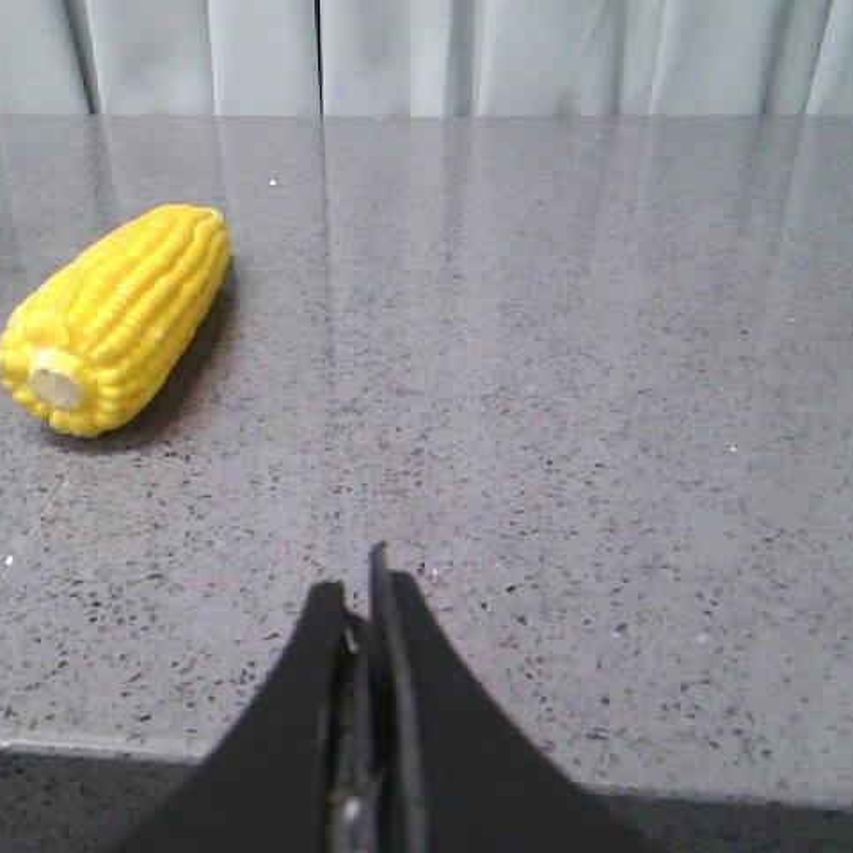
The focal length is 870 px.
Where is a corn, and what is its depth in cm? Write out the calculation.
Position in the image: (95, 342)
Endpoints: (73, 261), (175, 363)
Size in pixels = sqrt((175 - 73)**2 + (363 - 261)**2) = 144 px
Actual size ~ 4.9 cm
Distance from the camera = focal length * actual size / size in pixels = 870 * 4.9 / 144 = 29.6 cm
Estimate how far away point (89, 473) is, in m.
0.277
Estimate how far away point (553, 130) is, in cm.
67.7
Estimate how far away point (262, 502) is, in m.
0.262
